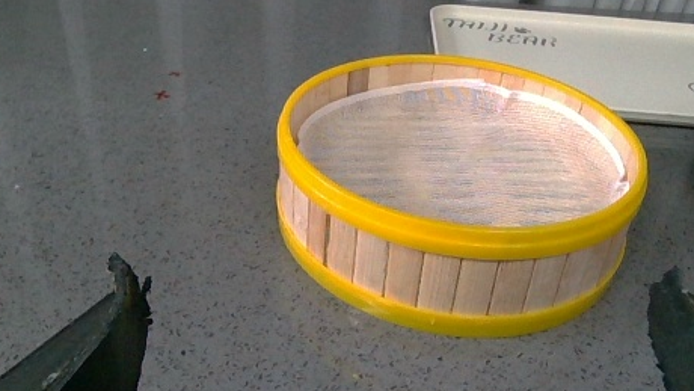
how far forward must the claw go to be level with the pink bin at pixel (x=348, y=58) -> The camera can't see the pink bin from here.
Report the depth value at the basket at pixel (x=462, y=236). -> 27.3 cm
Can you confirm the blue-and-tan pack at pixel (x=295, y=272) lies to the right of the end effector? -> I don't see any blue-and-tan pack in this image.
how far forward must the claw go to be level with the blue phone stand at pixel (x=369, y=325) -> There isn't a blue phone stand in this view.
